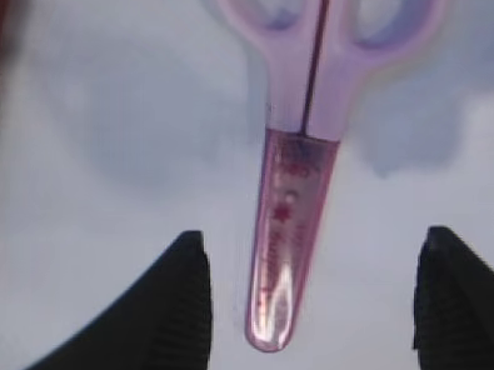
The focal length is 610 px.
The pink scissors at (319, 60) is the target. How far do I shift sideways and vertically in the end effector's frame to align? Right: 0.3 centimetres and up: 2.6 centimetres
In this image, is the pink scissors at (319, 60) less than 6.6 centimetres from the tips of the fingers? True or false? True
